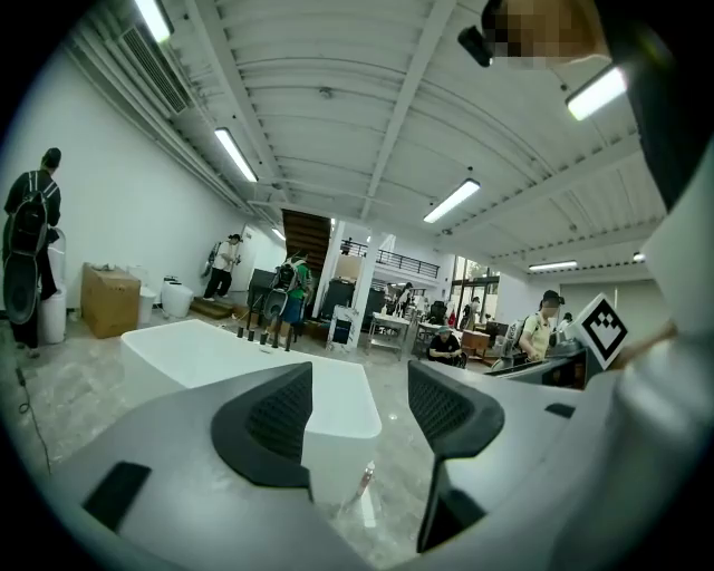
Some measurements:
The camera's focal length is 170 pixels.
i need the depth for the bathtub at (212, 356)
[centimetres] A rough figure will do. Don't use digits.

Seventy-five centimetres

Depth of the spot at pixel (233, 177) from the viewer? [centimetres] A rough figure will do. Don't use digits.

Two hundred seventy-nine centimetres

What is the depth value of the spot at pixel (423, 160)? [centimetres] A rough figure will do. Don't use digits.

One hundred eighty centimetres

Tell me by how much the spot at pixel (280, 215) is farther from the camera than the spot at pixel (312, 358). [centimetres] A rough figure will do. Don't use digits.

Two hundred eighty-nine centimetres

